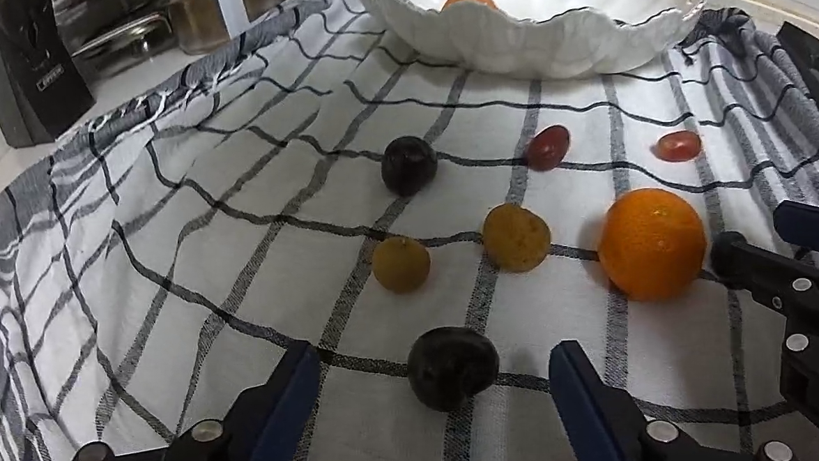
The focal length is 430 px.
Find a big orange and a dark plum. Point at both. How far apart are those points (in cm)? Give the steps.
Big orange: at (652, 244), depth ≈ 14.1 cm
Dark plum: at (453, 367), depth ≈ 12.6 cm
Offset in the image plane ≈ 8.2 cm
Depth offset = 14.1 - 12.6 = 1.5 cm
Distance = sqrt(offset in the image plane^2 + depth offset^2) = sqrt(8.2^2 + 1.5^2) = 8.3 cm
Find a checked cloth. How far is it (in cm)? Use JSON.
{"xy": [195, 209], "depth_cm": 21.9}
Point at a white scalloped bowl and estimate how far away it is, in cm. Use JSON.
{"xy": [578, 42], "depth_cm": 21.8}
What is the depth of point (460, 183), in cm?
21.3
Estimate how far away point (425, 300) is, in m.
0.167
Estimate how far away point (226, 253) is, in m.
0.194
